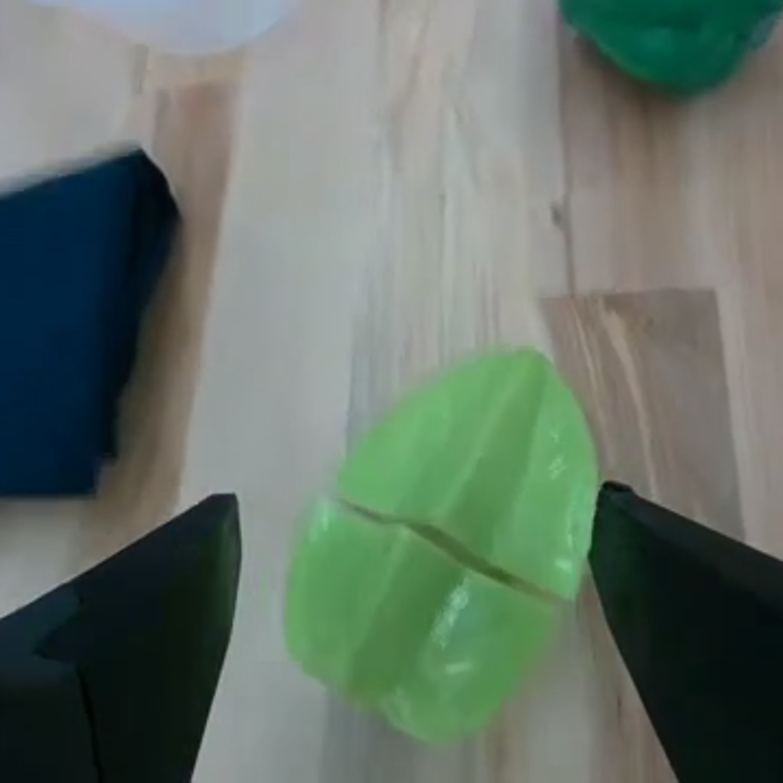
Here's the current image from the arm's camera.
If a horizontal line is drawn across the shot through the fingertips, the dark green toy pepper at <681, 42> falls above it.
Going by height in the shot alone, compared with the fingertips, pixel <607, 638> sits lower.
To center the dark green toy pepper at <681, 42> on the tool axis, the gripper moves 0.068 m to the right and 0.078 m up.
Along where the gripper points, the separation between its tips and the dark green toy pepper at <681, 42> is 0.085 m.
